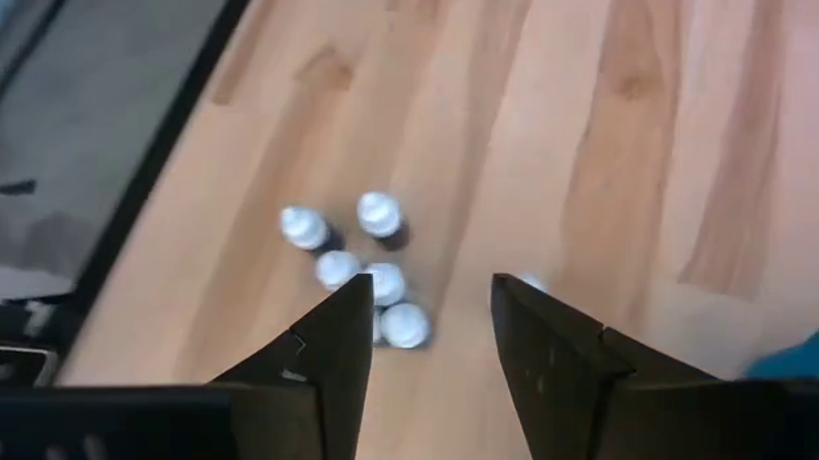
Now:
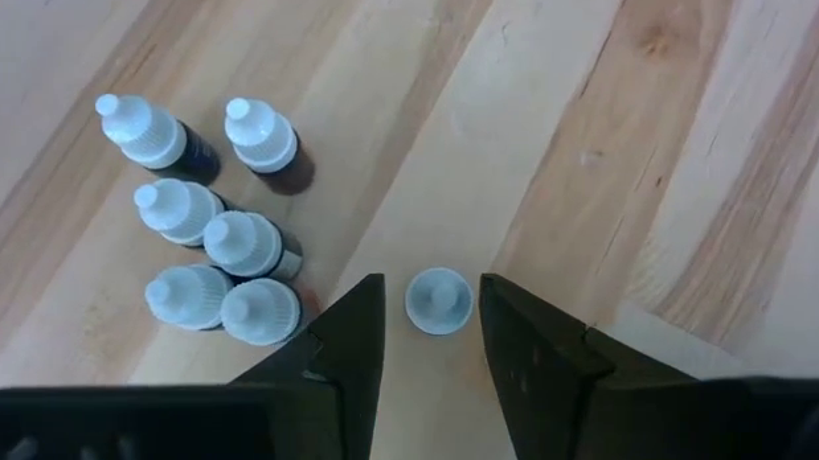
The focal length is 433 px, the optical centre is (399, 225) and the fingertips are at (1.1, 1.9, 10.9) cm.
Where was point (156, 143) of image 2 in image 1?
[313, 233]
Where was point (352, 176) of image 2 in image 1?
[437, 229]
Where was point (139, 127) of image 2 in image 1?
[304, 225]
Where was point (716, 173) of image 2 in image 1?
[700, 172]
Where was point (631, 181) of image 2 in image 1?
[638, 190]
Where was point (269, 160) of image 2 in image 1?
[386, 228]
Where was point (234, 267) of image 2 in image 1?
[384, 299]
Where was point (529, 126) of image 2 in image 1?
[554, 167]
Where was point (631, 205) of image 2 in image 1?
[642, 208]
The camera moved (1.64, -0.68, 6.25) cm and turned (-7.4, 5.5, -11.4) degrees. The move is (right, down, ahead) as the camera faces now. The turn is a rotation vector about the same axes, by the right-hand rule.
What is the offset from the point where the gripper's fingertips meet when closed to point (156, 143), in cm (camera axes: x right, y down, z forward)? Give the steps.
Same point in image 1: (313, 233)
Lens distortion: small
Corrected for the turn = (313, 233) rotated by (7.4, -5.5, 11.4) degrees = (274, 155)
Shift in x = 274 - 156 = 118 px
Pixels from centre = 274 - 399 = -125 px
Depth = (focal length * move right - pixels from centre * move ahead) / shift = (433 * 1.64 - (-125) * 6.25) / 118 = (710.12 - (-781.25)) / 118 = 1491.37 / 118 = 12.6 cm
Right of the camera = (x - centre x) * depth / focal length = (156 - 399) * 12.6 / 433 = -7.1 cm
Down from the camera = (y - centre y) * depth / focal length = (143 - 225) * 12.6 / 433 = -2.4 cm
From the fingertips = (right, down, depth) - fingertips = (-7.1, -2.4, 12.6) - (1.1, 1.9, 10.9) = (-8.2, -4.3, 1.7) cm
Would the fingertips close on that exact spot? no
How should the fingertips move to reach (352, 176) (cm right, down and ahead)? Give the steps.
Same point in image 1: (437, 229)
Lens distortion: small
Corrected for the turn = (437, 229) rotated by (7.4, -5.5, 11.4) degrees = (400, 177)
Shift in x = 400 - 352 = 48 px
Pixels from centre = 400 - 399 = 1 px
Depth = (focal length * move right - pixels from centre * move ahead) / shift = (433 * 1.64 - 1 * 6.25) / 48 = (710.12 - 6.25) / 48 = 703.87 / 48 = 14.7 cm
Right of the camera = (x - centre x) * depth / focal length = (352 - 399) * 14.7 / 433 = -1.6 cm
Down from the camera = (y - centre y) * depth / focal length = (176 - 225) * 14.7 / 433 = -1.7 cm
From the fingertips = (right, down, depth) - fingertips = (-1.6, -1.7, 14.7) - (1.1, 1.9, 10.9) = (-2.7, -3.6, 3.8) cm
Would the fingertips close on that exact spot? no
